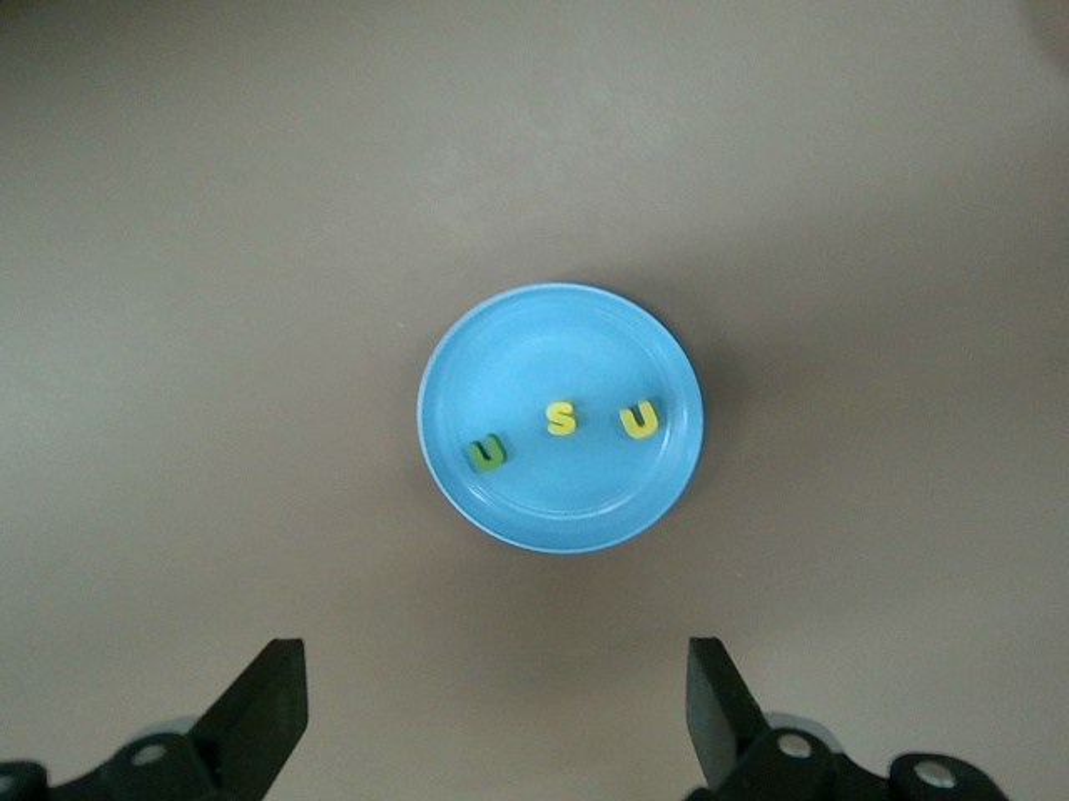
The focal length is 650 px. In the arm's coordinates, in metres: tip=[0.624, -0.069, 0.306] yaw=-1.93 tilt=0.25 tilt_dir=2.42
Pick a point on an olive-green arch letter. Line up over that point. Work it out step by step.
Olive-green arch letter: at (486, 453)
Where the gripper would land: (564, 357)
Error right in the image ≈ -0.057 m
Error up in the image ≈ -0.073 m
Image right, in the arm's axes = (cos(yaw), sin(yaw)) = (cos(-1.93), sin(-1.93)) = (-0.352, -0.936)
Image up, in the arm's axes = (-sin(yaw), cos(yaw)) = (0.936, -0.352)
Move = error right × image right + error up × image up = -0.057 × (-0.352, -0.936) + (-0.073) × (0.936, -0.352) = (-0.048, 0.079) m
Goal = tip + move = (0.624, -0.069) + (-0.048, 0.079) = (0.576, 0.010) m
Length of the move = √((-0.048)² + 0.079²) = 0.092 m
Lined up before moving (within 0.02 m)? 0.092 ≥ 0.02, so no
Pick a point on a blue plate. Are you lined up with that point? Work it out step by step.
Blue plate: at (560, 501)
Where the gripper would land: (564, 357)
Error right in the image ≈ -0.002 m
Error up in the image ≈ -0.109 m
Image right, in the arm's axes = (cos(yaw), sin(yaw)) = (cos(-1.93), sin(-1.93)) = (-0.352, -0.936)
Image up, in the arm's axes = (-sin(yaw), cos(yaw)) = (0.936, -0.352)
Move = error right × image right + error up × image up = -0.002 × (-0.352, -0.936) + (-0.109) × (0.936, -0.352) = (-0.101, 0.040) m
Goal = tip + move = (0.624, -0.069) + (-0.101, 0.040) = (0.523, -0.029) m
Length of the move = √((-0.101)² + 0.040²) = 0.109 m
Lined up (within 0.02 m)? 0.109 ≥ 0.02, so no
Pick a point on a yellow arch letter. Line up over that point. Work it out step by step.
Yellow arch letter: at (638, 419)
Where the gripper would land: (564, 357)
Error right in the image ≈ 0.054 m
Error up in the image ≈ -0.044 m
Image right, in the arm's axes = (cos(yaw), sin(yaw)) = (cos(-1.93), sin(-1.93)) = (-0.352, -0.936)
Image up, in the arm's axes = (-sin(yaw), cos(yaw)) = (0.936, -0.352)
Move = error right × image right + error up × image up = 0.054 × (-0.352, -0.936) + (-0.044) × (0.936, -0.352) = (-0.060, -0.035) m
Goal = tip + move = (0.624, -0.069) + (-0.060, -0.035) = (0.564, -0.104) m
Length of the move = √((-0.060)² + (-0.035)²) = 0.069 m
Lined up before moving (within 0.02 m)? 0.069 ≥ 0.02, so no
